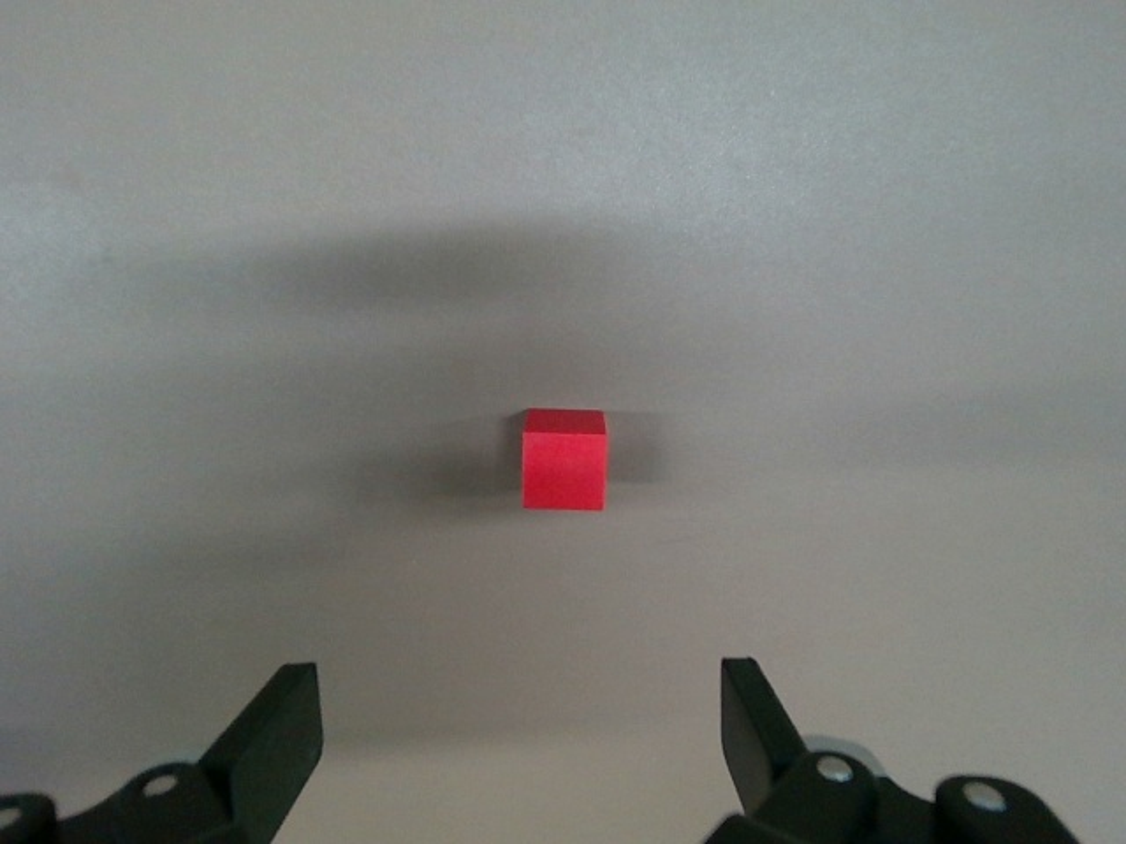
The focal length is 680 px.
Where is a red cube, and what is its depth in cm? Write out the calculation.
Location: (565, 440)
Endpoints: (565, 410), (565, 509)
Apparent size = 509 - 410 = 99 px
True size ≈ 4.4 cm
Distance from the camera = focal length · true size / apparent size = 680 · 4.4 / 99 = 30.2 cm
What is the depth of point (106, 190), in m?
0.28
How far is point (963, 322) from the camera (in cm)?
30.1
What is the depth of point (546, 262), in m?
0.29
